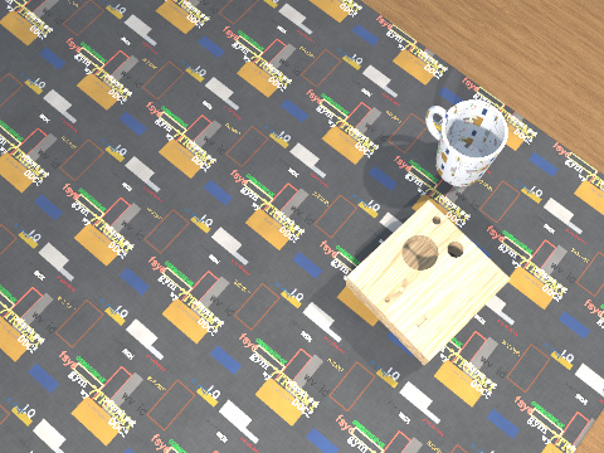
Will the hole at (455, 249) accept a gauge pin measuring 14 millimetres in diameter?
Yes.

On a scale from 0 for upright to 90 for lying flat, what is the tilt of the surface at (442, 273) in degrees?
90°.

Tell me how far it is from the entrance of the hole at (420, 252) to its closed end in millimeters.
29 millimetres.

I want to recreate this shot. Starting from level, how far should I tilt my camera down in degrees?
73°.

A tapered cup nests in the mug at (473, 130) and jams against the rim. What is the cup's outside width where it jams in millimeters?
77 millimetres.

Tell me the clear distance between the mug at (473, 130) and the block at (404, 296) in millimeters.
54 millimetres.

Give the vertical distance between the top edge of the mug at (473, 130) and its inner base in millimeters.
108 millimetres.

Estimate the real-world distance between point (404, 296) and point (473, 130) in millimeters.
258 millimetres.

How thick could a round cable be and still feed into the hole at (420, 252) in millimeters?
47 millimetres.

